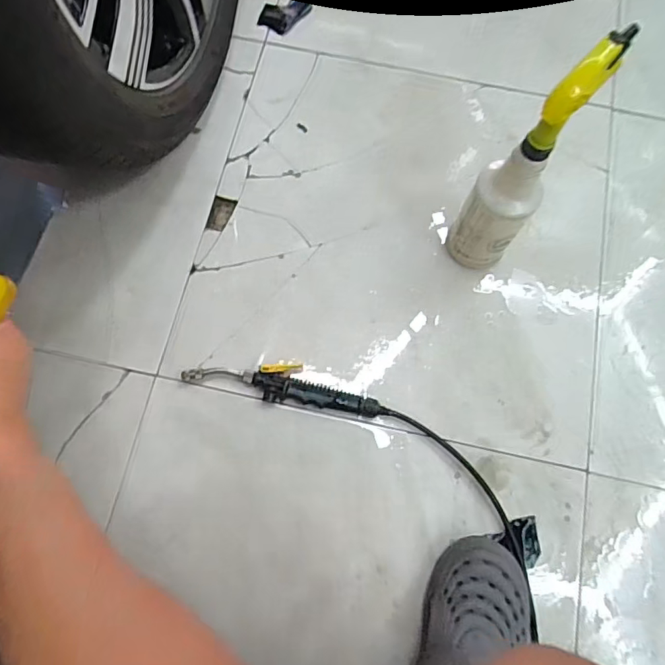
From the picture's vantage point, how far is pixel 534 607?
0.634m

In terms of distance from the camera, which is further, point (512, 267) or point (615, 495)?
point (512, 267)

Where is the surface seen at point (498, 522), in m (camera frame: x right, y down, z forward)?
(0.213, 0.244, 0.648)

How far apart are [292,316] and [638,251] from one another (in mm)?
671

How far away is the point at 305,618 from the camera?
0.623 m

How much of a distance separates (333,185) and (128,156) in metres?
0.315

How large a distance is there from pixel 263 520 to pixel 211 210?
0.463 m

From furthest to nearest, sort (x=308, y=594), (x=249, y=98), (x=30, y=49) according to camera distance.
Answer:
1. (x=249, y=98)
2. (x=308, y=594)
3. (x=30, y=49)

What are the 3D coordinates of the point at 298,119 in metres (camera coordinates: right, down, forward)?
(-0.056, -0.354, 0.838)

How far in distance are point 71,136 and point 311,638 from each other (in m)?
0.625

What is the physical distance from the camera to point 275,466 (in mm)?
668

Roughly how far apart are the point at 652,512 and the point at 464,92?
2.341ft

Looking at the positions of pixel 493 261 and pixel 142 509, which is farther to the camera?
pixel 493 261

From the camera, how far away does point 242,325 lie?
0.729 m

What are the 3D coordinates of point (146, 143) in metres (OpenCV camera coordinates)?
(-0.236, -0.240, 0.640)

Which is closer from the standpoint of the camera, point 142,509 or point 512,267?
point 142,509

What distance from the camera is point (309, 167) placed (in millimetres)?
815

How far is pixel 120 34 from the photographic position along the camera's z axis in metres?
0.552

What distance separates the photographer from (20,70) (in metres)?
0.412

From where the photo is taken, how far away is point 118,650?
9.51 inches

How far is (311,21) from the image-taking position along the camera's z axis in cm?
89.6

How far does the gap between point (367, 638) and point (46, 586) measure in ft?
1.578

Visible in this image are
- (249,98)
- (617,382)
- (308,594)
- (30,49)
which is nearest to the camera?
(30,49)
